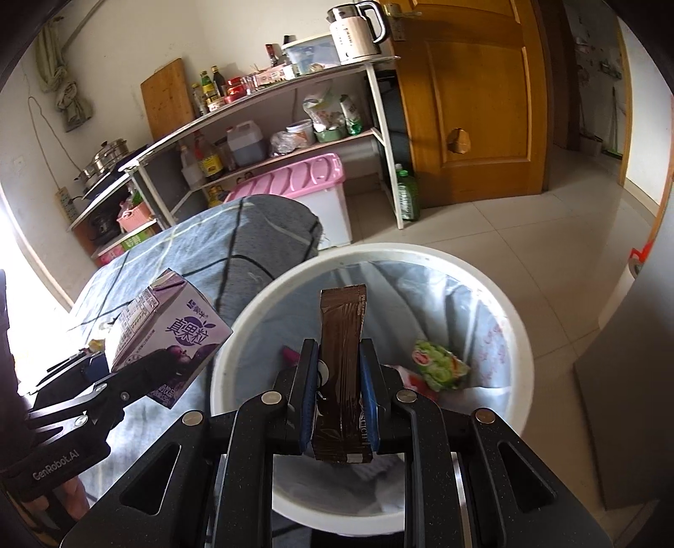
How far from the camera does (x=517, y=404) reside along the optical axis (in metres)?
0.116

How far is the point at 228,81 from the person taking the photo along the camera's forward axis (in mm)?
895

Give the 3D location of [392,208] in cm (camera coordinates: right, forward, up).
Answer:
(26.6, 114.6, 34.8)

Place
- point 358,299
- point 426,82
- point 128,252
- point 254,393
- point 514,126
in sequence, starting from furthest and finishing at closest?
point 514,126, point 426,82, point 128,252, point 254,393, point 358,299

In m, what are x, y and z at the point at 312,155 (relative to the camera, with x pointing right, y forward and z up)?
(-0.110, 1.158, 0.628)

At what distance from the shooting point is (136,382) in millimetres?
97

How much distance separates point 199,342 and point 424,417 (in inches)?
5.03

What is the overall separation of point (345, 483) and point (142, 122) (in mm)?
1764

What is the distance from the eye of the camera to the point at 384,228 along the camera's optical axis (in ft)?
3.740

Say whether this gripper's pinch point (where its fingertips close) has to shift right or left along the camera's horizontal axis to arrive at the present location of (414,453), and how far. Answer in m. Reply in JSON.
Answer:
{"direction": "right", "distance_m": 0.020}

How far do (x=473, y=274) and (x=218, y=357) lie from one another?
227 millimetres

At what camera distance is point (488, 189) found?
1.065m

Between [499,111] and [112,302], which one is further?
[499,111]

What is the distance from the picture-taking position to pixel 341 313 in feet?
0.436

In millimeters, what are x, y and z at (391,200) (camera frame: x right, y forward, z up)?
(273, 1197, 406)

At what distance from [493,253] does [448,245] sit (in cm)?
18.7

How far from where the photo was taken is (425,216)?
1.129m

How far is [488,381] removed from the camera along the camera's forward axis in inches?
7.16

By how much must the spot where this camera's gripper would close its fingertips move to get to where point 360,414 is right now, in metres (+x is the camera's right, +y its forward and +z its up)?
(0.010, -0.029, -0.019)

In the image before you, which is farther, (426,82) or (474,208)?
(474,208)

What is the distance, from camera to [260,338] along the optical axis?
23.4 centimetres

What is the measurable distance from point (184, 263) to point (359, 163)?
1168 mm

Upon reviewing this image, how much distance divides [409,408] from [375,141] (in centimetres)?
135.7

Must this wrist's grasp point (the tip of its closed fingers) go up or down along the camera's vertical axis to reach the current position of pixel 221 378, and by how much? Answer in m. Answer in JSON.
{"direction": "down", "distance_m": 0.040}

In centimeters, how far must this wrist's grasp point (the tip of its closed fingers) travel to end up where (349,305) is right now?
2.7

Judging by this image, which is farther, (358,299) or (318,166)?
(318,166)

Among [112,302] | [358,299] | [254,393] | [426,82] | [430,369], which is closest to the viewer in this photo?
[358,299]
